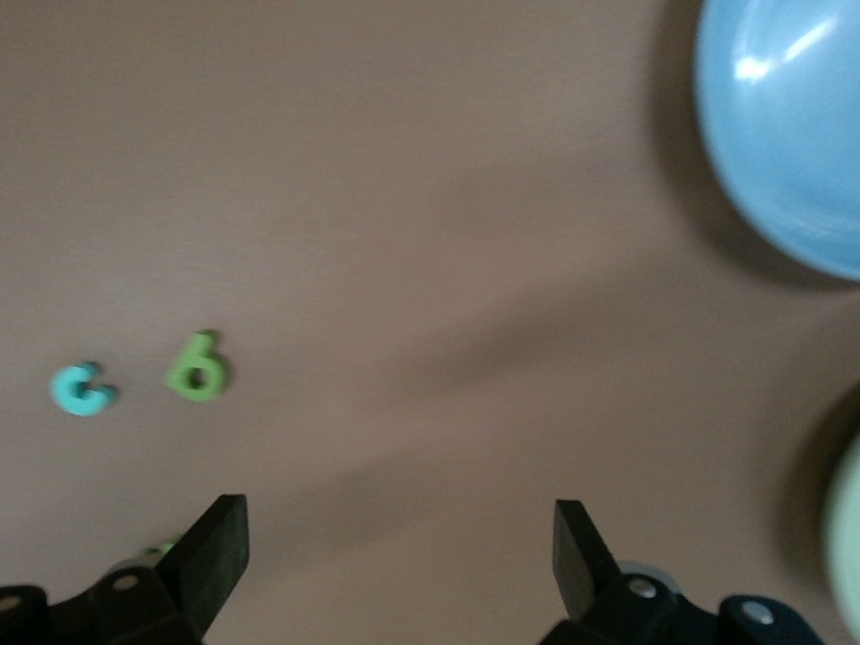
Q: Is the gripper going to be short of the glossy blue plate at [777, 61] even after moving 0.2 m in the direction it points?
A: no
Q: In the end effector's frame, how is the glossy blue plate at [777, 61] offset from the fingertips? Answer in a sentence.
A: The TCP reaches the glossy blue plate at [777, 61] after a tool-frame translation of 17.3 cm right, 18.1 cm up and 9.7 cm forward.
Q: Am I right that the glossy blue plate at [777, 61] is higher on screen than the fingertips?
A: Yes.
